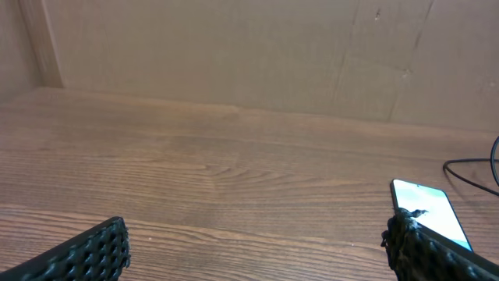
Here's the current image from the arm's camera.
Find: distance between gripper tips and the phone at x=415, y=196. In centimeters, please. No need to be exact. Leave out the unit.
37
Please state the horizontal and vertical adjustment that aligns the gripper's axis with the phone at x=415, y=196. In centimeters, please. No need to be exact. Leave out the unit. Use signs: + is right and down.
24, 16
